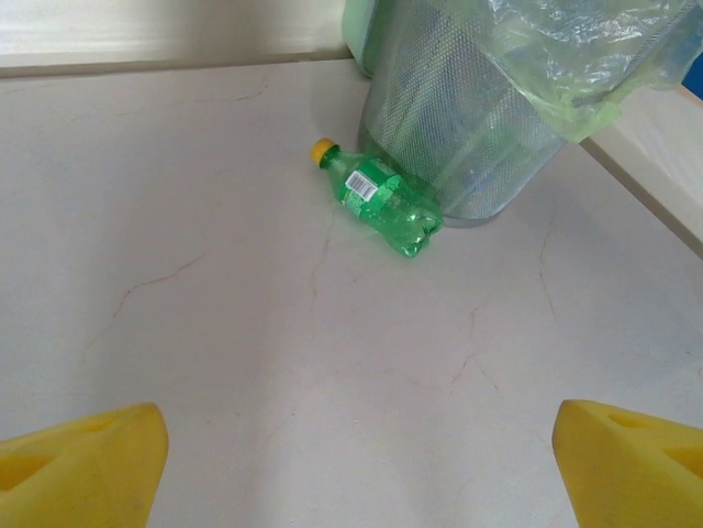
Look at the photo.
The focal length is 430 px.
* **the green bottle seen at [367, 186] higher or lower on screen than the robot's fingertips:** higher
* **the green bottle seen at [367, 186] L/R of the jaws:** right
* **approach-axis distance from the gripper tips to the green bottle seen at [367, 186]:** 352 millimetres
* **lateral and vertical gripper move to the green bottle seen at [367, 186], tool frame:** 11 millimetres right, 45 millimetres down
